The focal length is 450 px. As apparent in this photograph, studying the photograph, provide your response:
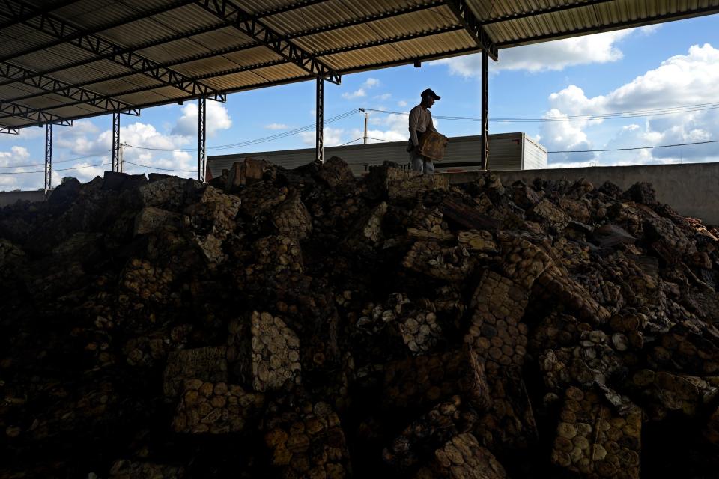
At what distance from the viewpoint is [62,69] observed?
16.9 m

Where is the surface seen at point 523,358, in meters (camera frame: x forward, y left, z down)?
(3.78, -1.39, 1.00)

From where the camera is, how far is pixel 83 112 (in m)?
23.0

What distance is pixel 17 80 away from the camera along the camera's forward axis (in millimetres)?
17703

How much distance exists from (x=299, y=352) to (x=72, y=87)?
20.8m

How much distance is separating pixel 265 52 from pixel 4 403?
40.8 feet

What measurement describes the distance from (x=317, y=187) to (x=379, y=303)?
288cm

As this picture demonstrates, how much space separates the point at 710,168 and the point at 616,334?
888cm

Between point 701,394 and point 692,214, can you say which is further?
point 692,214

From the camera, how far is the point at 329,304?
165 inches

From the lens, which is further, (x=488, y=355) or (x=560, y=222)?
(x=560, y=222)

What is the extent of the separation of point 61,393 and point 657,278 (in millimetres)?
6930

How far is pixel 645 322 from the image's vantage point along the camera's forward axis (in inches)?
167

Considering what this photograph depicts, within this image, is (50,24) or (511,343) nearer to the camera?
(511,343)

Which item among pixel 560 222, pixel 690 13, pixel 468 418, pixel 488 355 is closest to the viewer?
pixel 468 418

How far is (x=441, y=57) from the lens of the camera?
12.8m

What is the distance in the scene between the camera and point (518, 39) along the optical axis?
11.6m

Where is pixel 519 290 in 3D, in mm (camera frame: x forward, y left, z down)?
(4238, -1514, 479)

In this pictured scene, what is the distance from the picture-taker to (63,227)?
7.22 metres

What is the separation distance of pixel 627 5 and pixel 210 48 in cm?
1146

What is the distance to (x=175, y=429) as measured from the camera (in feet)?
10.7

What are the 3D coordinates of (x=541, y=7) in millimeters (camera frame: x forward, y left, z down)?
(10094, -4096, -5228)

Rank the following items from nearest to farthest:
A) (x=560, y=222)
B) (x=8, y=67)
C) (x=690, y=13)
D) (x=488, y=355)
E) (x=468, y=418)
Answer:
(x=468, y=418) < (x=488, y=355) < (x=560, y=222) < (x=690, y=13) < (x=8, y=67)
